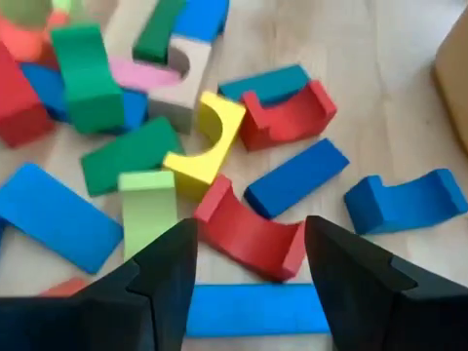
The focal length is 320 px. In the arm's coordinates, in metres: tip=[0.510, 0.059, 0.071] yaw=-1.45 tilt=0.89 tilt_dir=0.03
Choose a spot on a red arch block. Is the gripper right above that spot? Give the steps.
Red arch block: pixel (261, 243)
Going straight down, the gripper lands at: (223, 278)
Error right in the picture: about 0.020 m
Error up in the picture: about 0.018 m
Picture right, in the arm's axes = (cos(yaw), sin(yaw)) = (cos(-1.45), sin(-1.45)) = (0.121, -0.993)
Picture up, in the arm's axes = (-sin(yaw), cos(yaw)) = (0.993, 0.121)
Move = error right * picture right + error up * picture up = 0.020 * (0.121, -0.993) + 0.018 * (0.993, 0.121) = (0.020, -0.018) m
New position = tip + move = (0.510, 0.059) + (0.020, -0.018) = (0.530, 0.041) m
Distance to move = sqrt(0.020^2 + (-0.018)^2) = 0.027 m
Lined up (within 0.02 m)? 0.027 >= 0.02, so no
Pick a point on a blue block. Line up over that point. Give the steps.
Blue block: pixel (38, 205)
Going straight down, the gripper lands at: (223, 278)
Error right in the picture: about -0.099 m
Error up in the picture: about 0.029 m
Picture right, in the arm's axes = (cos(yaw), sin(yaw)) = (cos(-1.45), sin(-1.45)) = (0.121, -0.993)
Picture up, in the arm's axes = (-sin(yaw), cos(yaw)) = (0.993, 0.121)
Move = error right * picture right + error up * picture up = -0.099 * (0.121, -0.993) + 0.029 * (0.993, 0.121) = (0.017, 0.102) m
New position = tip + move = (0.510, 0.059) + (0.017, 0.102) = (0.527, 0.161) m
Distance to move = sqrt(0.017^2 + 0.102^2) = 0.103 m
Lined up before the move (within 0.02 m)? 0.103 >= 0.02, so no
